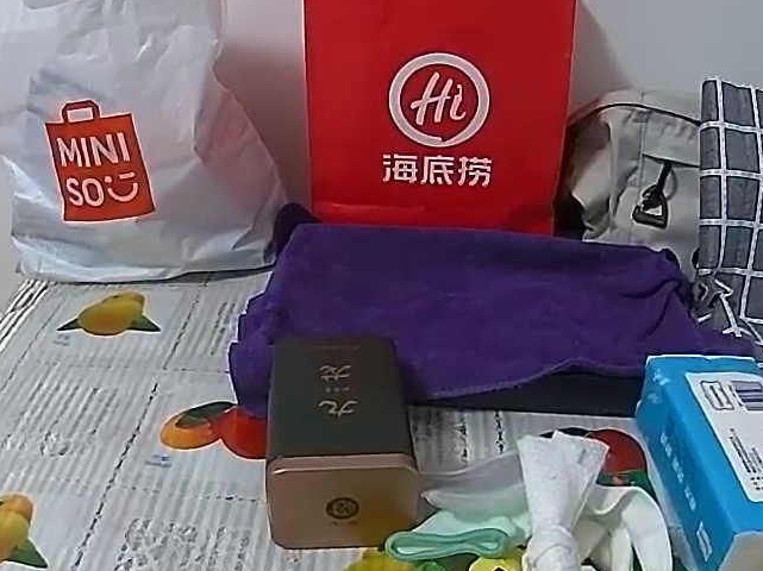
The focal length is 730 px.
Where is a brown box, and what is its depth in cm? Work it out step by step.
Position in the image: (339, 443)
Edges: (267, 444), (412, 444)
Span in pixels = 412 − 267 = 145 px
Physical span ≈ 7.7 cm
Distance from the camera = focal length × physical span ÷ span in pixels = 730 × 7.7 ÷ 145 = 38.8 cm
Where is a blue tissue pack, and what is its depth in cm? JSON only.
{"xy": [738, 472], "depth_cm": 37.9}
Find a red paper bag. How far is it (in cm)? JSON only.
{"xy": [441, 92], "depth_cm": 58.1}
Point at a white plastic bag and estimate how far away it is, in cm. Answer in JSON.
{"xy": [119, 104], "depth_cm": 50.3}
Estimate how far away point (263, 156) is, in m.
0.625
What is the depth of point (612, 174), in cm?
63.7
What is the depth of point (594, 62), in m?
0.666
